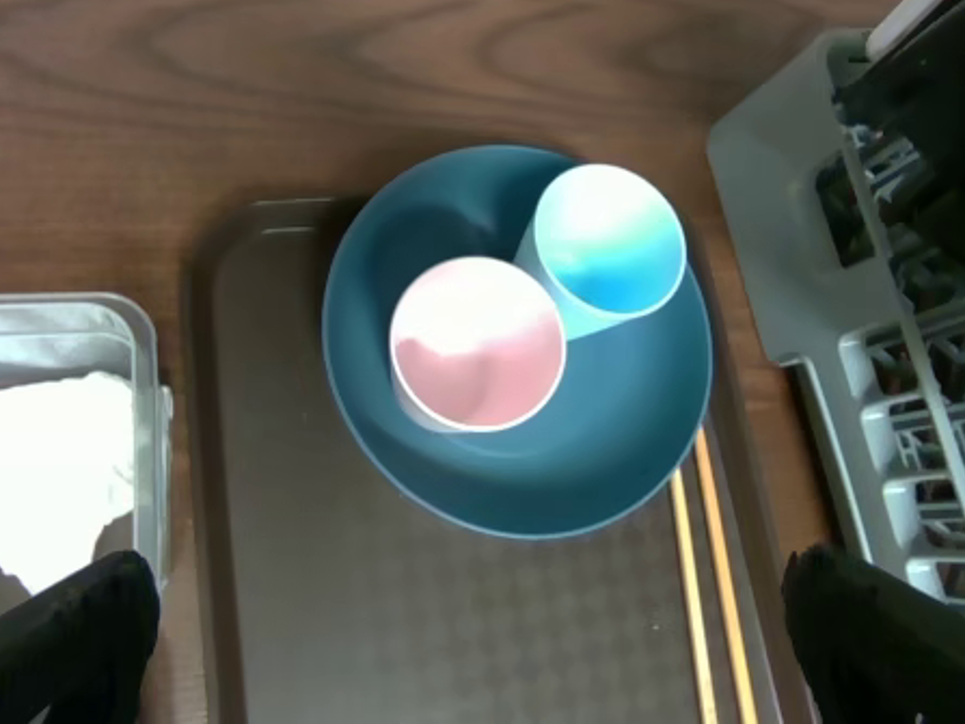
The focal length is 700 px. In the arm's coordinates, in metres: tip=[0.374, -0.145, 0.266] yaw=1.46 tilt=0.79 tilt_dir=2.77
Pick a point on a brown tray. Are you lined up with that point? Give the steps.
Brown tray: pixel (389, 617)
Going straight down, the gripper lands at: (328, 561)
Gap right in the picture ~ 0.031 m
Gap up in the picture ~ -0.026 m
Picture right, in the arm's axes = (cos(yaw), sin(yaw)) = (cos(1.46), sin(1.46)) = (0.111, 0.994)
Picture up, in the arm's axes = (-sin(yaw), cos(yaw)) = (-0.994, 0.111)
Move = gap right * picture right + gap up * picture up = 0.031 * (0.111, 0.994) + (-0.026) * (-0.994, 0.111) = (0.029, 0.028) m
New position = tip + move = (0.374, -0.145) + (0.029, 0.028) = (0.403, -0.117) m
Distance to move = sqrt(0.029**2 + 0.028**2) = 0.040 m
Lined up (within 0.02 m)? 0.040 >= 0.02, so no
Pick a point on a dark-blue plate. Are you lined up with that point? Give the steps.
Dark-blue plate: pixel (542, 478)
Going straight down, the gripper lands at: (328, 561)
Gap right in the picture ~ 0.108 m
Gap up in the picture ~ 0.042 m
Picture right, in the arm's axes = (cos(yaw), sin(yaw)) = (cos(1.46), sin(1.46)) = (0.111, 0.994)
Picture up, in the arm's axes = (-sin(yaw), cos(yaw)) = (-0.994, 0.111)
Move = gap right * picture right + gap up * picture up = 0.108 * (0.111, 0.994) + 0.042 * (-0.994, 0.111) = (-0.030, 0.112) m
New position = tip + move = (0.374, -0.145) + (-0.030, 0.112) = (0.344, -0.033) m
Distance to move = sqrt((-0.030)**2 + 0.112**2) = 0.116 m
Lined up (within 0.02 m)? 0.116 >= 0.02, so no
